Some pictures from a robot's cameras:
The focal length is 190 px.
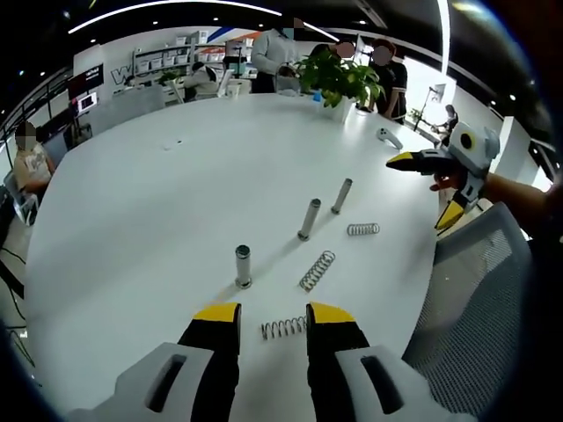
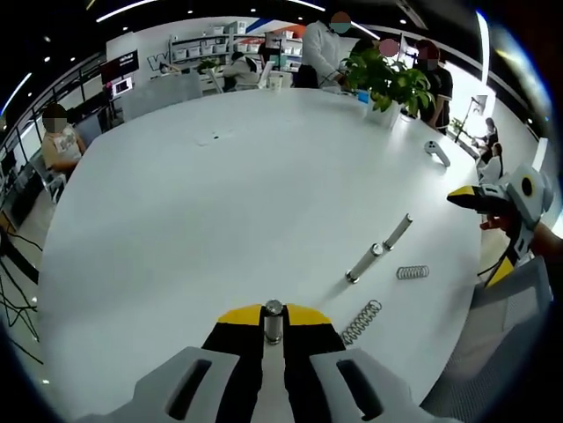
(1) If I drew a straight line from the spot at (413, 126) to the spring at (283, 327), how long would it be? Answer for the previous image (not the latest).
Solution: 301.8 cm
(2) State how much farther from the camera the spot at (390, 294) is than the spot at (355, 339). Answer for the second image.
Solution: 3.1 cm
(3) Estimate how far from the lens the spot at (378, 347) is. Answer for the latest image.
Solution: 13.2 cm
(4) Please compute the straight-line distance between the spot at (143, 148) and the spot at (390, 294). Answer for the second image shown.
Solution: 59.9 cm
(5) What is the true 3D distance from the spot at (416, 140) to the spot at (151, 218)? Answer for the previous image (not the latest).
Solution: 139.8 cm
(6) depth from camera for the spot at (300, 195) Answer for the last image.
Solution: 27.2 cm
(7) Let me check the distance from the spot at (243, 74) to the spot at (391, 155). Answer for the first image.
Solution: 396.8 cm
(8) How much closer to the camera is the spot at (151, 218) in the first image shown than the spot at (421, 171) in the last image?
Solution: 16.5 cm
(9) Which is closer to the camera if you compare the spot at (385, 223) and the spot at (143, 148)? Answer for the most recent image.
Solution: The spot at (385, 223)
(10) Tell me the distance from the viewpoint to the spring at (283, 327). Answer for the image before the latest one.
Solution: 15.0 cm
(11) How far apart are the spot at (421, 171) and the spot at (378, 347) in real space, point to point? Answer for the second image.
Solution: 46.6 cm
